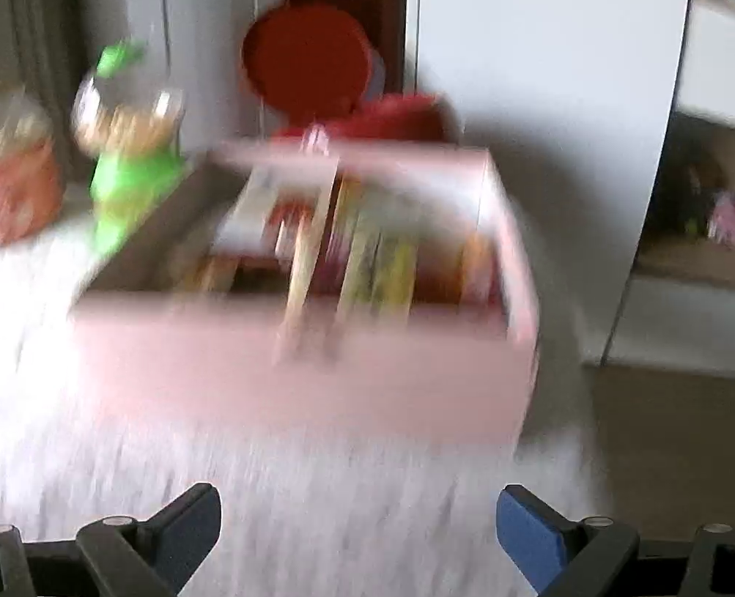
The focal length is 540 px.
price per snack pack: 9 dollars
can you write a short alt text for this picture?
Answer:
a blurry gripper view of an open pink box filled with colorful packages on a pale surface.
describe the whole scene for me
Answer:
an open pink box full of colorful packages sits on a pale, greyish surface, with the two gripper fingers showing at the bottom. behind it there's a clear container with a green base, an orange one at the left edge, and something red with a round top. the picture is blurred, and there are white panels in the background.
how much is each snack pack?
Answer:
each snack pack is 9 dollars.
If I'm looking through this camera, how far away is the pink box near [313, 376]?
Answer:
~8.3 in.
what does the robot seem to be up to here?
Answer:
it looks like the open gripper is moving near a box of packaged items, maybe to pick something up or put something in.
